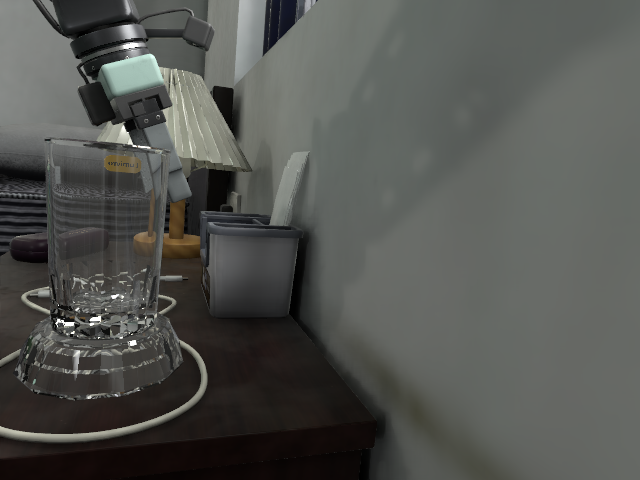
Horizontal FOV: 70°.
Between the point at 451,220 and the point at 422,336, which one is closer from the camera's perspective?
the point at 451,220

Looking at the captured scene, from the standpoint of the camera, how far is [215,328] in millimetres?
406

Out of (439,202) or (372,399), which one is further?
(372,399)

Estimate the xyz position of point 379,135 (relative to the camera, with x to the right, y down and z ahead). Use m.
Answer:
(0.041, -0.072, 0.317)

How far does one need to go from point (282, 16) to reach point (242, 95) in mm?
269

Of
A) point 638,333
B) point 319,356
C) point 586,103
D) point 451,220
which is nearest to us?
point 638,333

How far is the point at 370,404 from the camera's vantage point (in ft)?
1.029

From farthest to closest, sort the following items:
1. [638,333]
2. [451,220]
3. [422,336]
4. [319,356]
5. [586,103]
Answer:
[319,356] > [422,336] > [451,220] > [586,103] > [638,333]

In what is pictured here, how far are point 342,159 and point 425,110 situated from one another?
125 millimetres

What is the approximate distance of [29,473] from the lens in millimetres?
217

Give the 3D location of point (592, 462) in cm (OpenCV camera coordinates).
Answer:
(9.2, 7.5, 15.5)

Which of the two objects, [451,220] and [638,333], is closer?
[638,333]

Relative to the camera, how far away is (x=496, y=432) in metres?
0.198

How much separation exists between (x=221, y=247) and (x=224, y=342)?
0.287ft

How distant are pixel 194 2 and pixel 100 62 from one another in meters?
1.524

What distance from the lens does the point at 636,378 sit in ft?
0.465

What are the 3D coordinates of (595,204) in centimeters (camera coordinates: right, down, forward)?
(9.4, -1.2, 15.8)

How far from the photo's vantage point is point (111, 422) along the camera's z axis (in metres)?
0.249

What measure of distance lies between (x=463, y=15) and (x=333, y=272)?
220 millimetres

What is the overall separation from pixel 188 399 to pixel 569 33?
0.881 feet

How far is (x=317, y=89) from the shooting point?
450 millimetres

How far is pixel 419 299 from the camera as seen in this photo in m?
0.261

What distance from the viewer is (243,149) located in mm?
849
